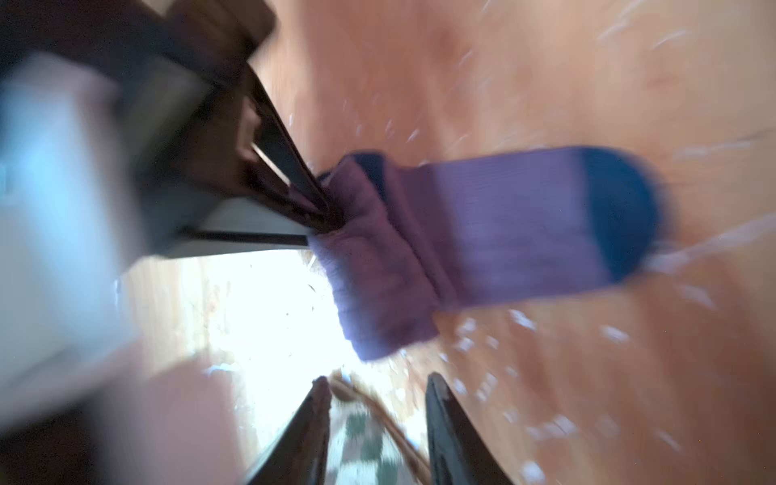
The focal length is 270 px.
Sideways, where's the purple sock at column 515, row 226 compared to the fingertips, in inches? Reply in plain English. With respect to the gripper tips, the lateral displacement of the purple sock at column 515, row 226 is 3.2in to the right.
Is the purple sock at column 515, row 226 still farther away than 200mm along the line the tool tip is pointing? Nope.
